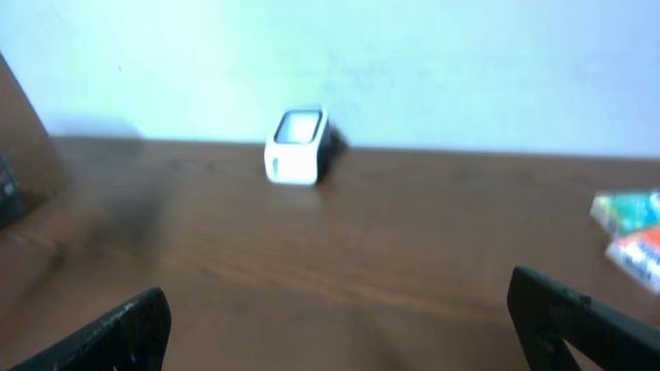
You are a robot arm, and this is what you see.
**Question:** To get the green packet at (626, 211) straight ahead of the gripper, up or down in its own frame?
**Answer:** down

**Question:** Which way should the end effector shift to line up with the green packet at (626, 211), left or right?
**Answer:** right

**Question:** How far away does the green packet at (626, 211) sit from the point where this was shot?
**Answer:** 37.0 cm

